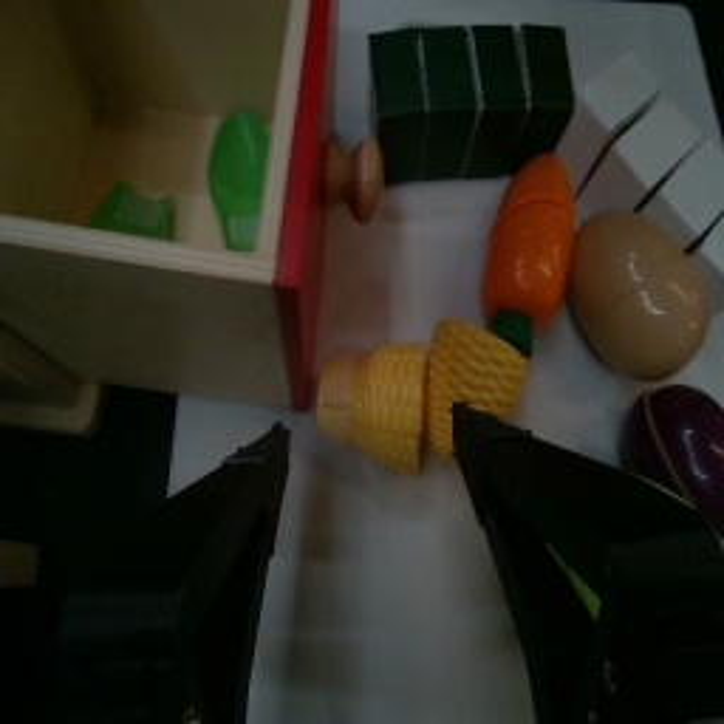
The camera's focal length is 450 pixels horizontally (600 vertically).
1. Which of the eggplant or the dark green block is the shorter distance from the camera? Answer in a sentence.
The eggplant is in front.
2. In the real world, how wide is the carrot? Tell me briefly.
Maybe 1.2 in.
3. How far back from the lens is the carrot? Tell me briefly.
6.8 in from the camera.
